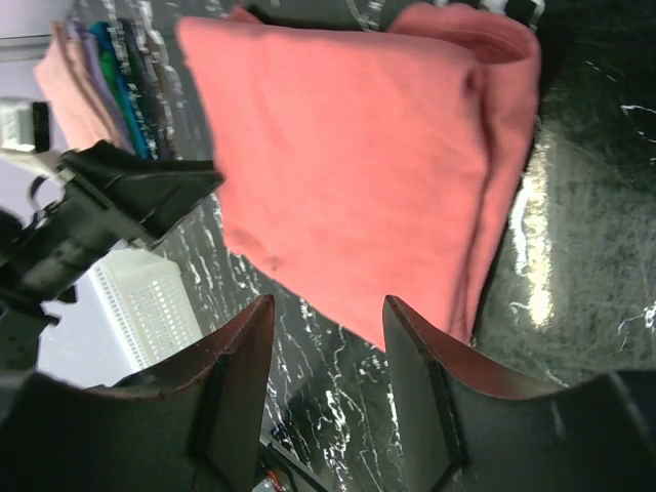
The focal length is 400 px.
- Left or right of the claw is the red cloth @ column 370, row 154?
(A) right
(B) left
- (A) right
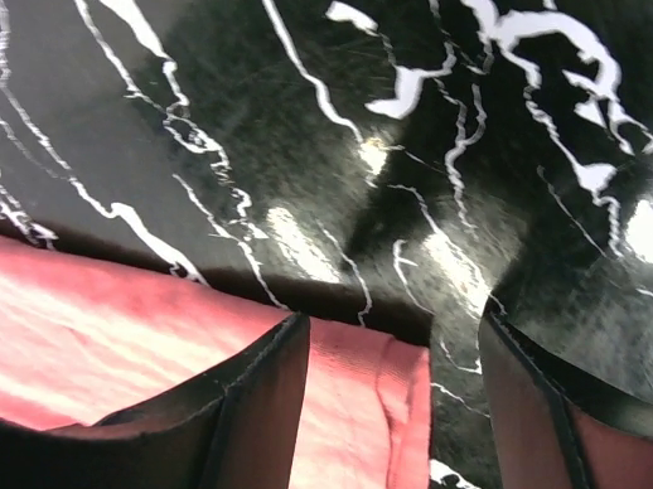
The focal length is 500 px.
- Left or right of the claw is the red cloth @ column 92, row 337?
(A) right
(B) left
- (B) left
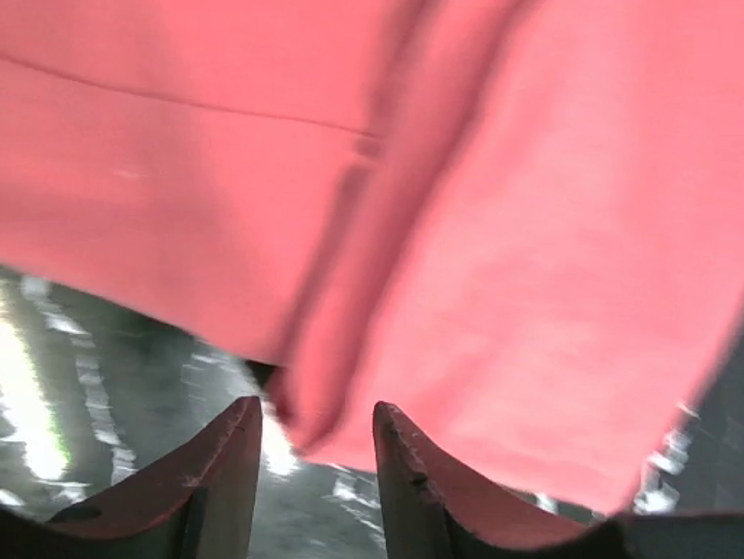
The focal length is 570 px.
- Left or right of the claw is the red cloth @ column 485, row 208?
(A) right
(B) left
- (A) right
